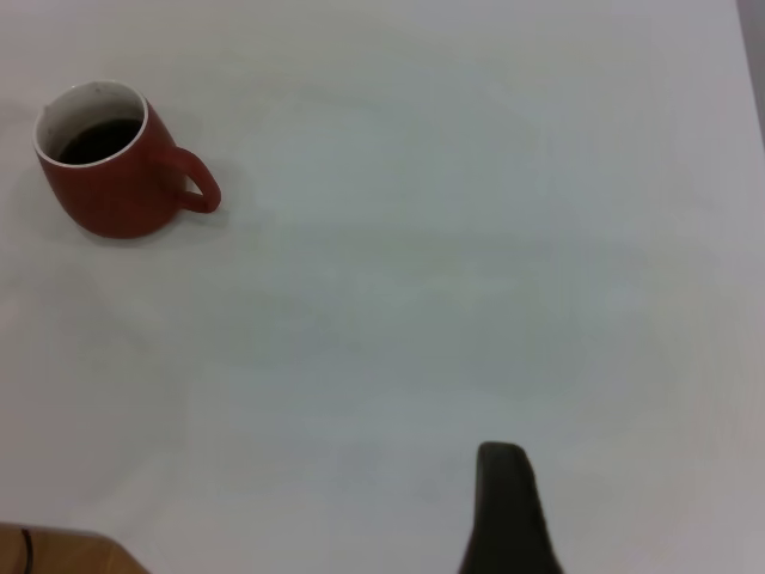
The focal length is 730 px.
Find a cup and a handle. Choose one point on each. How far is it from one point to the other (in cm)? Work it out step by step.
Cup: at (126, 194), depth: about 53.6 cm
Handle: at (176, 158), depth: about 52.9 cm
Offset in the image plane: about 4.6 cm
Depth offset = 53.6 - 52.9 = 0.7 cm
Straight-line distance = sqrt(offset in the image plane^2 + depth offset^2) = sqrt(4.6^2 + 0.7^2) = 4.7 cm
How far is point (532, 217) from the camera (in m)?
0.58
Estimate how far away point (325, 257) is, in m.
0.57
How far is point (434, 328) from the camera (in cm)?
53.8
